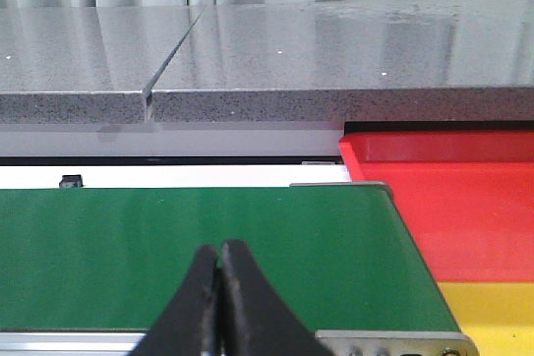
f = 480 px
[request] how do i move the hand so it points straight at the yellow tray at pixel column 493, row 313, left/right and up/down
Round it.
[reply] 18 centimetres right and 15 centimetres down.
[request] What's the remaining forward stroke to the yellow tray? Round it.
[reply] 17 centimetres.
